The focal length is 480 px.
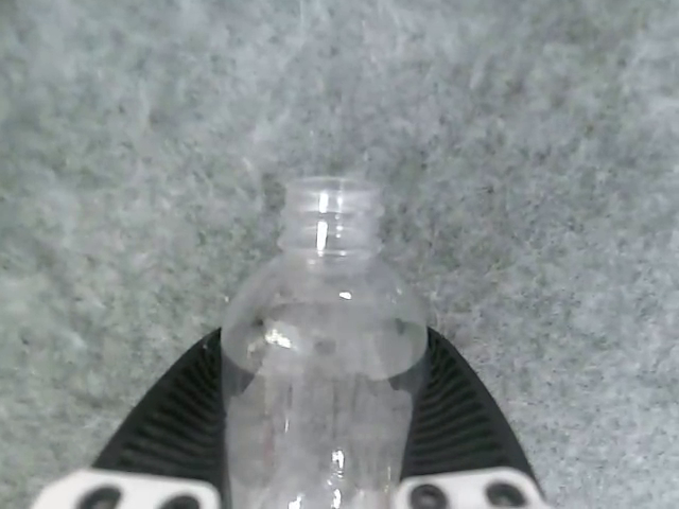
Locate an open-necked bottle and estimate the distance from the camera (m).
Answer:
(323,266), 0.106 m

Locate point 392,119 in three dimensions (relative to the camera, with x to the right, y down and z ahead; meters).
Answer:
(0.010, -0.031, 0.108)

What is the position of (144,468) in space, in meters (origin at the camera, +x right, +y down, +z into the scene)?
(-0.034, 0.036, 0.081)

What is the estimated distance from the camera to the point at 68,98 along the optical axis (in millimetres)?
100

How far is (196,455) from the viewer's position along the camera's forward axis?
0.087 m

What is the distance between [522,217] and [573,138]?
0.070ft

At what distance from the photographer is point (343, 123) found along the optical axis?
0.107 metres

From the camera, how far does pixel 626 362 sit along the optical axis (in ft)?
0.438

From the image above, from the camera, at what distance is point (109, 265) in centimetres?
11.1

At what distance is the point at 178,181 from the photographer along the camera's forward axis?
0.107 metres

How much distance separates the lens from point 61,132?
0.102m

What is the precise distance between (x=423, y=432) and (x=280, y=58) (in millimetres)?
82

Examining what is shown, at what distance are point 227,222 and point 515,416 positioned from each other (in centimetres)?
9.5

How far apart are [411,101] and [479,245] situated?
3.9cm

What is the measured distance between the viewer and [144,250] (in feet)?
0.364
